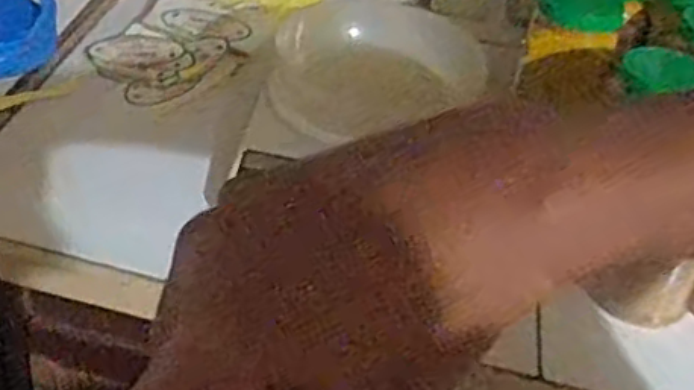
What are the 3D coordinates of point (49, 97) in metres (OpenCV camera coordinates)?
(-0.237, -0.077, 0.653)

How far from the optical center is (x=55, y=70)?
2.241 ft

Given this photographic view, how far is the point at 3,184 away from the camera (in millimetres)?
577

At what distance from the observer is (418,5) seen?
85.4 centimetres

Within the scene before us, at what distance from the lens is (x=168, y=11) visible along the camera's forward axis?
769 millimetres

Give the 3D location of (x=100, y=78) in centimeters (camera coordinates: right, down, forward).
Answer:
(-20.5, -9.7, 68.3)

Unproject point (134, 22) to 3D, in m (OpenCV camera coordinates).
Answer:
(-0.195, -0.158, 0.752)

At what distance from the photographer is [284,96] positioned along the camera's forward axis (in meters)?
0.653

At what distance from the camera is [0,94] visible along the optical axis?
2.108 feet

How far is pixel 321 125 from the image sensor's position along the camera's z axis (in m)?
0.622

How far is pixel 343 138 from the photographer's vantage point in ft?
2.004

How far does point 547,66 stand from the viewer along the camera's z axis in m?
0.685
